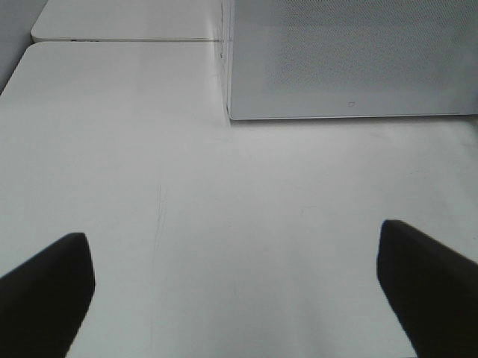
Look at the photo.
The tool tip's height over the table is twenty-five centimetres.
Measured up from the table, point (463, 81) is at seven centimetres.
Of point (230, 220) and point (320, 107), point (320, 107) is higher.
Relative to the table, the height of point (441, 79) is seven centimetres.
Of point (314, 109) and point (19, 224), point (314, 109) is higher.
